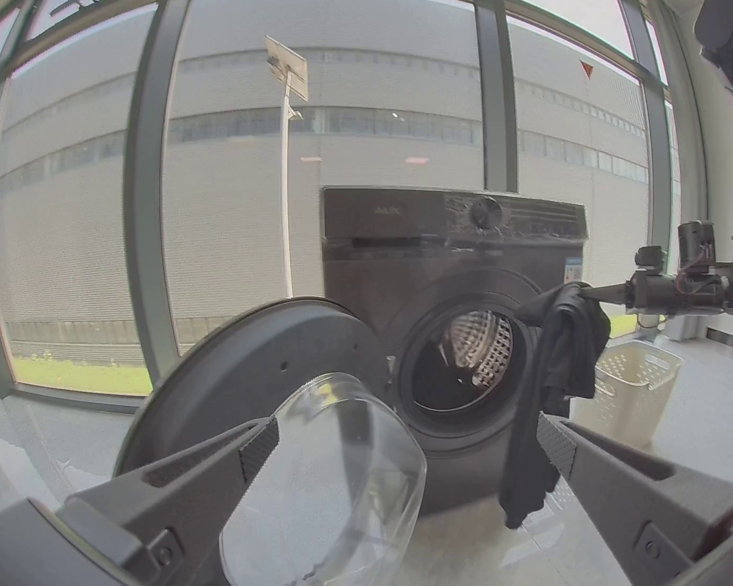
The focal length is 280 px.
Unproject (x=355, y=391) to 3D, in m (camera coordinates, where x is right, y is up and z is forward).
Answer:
(-0.015, -0.120, 0.327)

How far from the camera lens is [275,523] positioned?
0.660 ft

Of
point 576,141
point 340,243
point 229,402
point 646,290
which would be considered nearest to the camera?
point 229,402

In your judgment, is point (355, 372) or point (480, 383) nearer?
point (355, 372)

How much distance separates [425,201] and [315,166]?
2.403 feet

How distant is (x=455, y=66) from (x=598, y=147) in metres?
0.965

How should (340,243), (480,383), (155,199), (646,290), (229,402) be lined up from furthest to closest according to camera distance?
(155,199)
(480,383)
(340,243)
(646,290)
(229,402)

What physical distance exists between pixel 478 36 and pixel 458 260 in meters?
1.346

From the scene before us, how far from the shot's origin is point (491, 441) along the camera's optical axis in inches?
23.45

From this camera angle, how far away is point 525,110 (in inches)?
40.34

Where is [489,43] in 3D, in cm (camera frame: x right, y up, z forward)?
(53.2, 116.0, 89.8)

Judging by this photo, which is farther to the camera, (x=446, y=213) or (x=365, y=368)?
(x=446, y=213)

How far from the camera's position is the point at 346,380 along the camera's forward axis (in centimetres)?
33.3

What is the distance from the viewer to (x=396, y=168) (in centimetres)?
105.7

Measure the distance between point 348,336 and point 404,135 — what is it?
39.76 inches

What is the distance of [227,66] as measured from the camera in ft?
2.936

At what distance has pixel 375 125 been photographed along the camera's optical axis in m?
1.013

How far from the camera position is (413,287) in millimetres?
481

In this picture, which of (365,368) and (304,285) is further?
(304,285)

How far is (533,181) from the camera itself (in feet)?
3.596

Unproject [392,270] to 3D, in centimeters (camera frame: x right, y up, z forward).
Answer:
(4.3, 3.8, 46.8)

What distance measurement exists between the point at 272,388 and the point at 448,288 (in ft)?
1.194

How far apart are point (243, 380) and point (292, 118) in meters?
1.102
